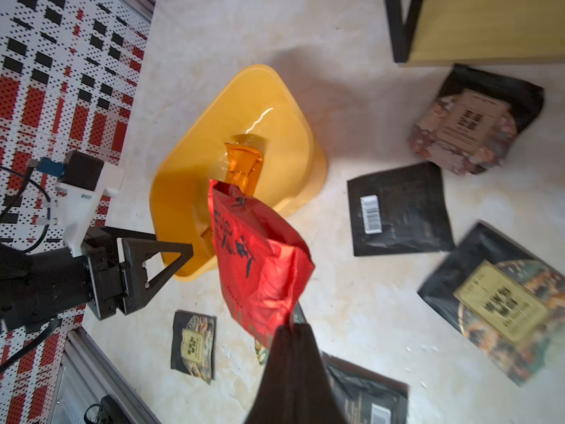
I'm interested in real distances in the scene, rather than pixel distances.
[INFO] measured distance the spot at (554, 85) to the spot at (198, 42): 499 mm
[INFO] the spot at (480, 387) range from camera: 189 mm
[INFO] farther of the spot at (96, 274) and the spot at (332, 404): The spot at (96, 274)
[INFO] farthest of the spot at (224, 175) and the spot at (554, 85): The spot at (224, 175)
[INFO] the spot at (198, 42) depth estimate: 444 mm
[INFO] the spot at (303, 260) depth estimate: 84 mm
